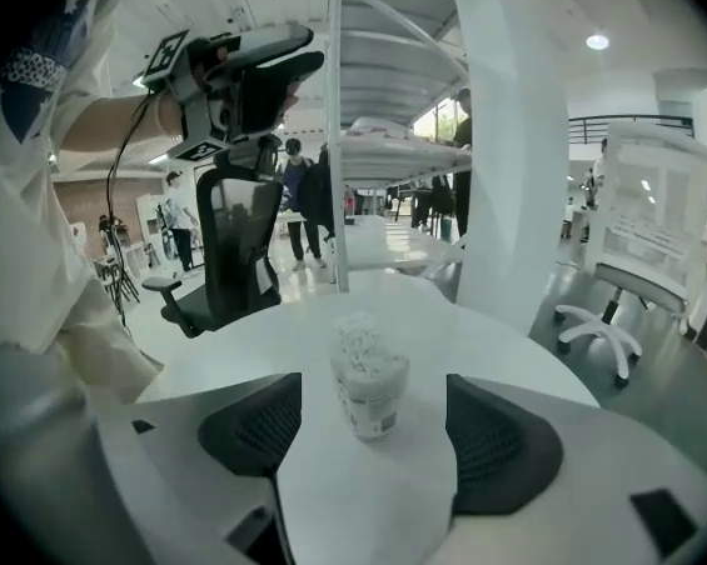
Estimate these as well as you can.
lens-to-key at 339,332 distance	Not in view.
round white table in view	Yes.
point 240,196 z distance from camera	24 inches.
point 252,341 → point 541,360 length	15 inches.
